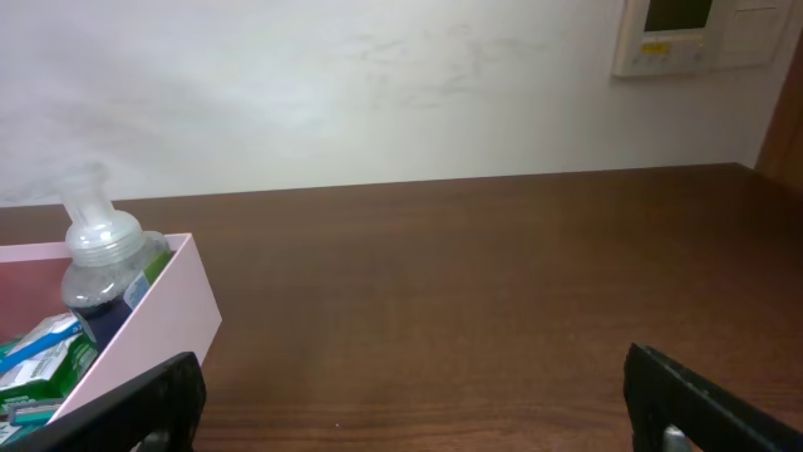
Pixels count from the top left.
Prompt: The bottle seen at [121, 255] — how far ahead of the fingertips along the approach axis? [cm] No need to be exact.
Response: The bottle seen at [121, 255]: 16 cm.

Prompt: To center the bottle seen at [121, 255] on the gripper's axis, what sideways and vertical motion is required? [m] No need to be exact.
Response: It's 0.18 m left and 0.06 m down.

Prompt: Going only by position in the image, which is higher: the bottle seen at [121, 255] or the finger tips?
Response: In the image, the bottle seen at [121, 255] appears higher than the finger tips.

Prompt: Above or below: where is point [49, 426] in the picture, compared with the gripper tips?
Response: Point [49, 426] appears below the gripper tips in the picture.

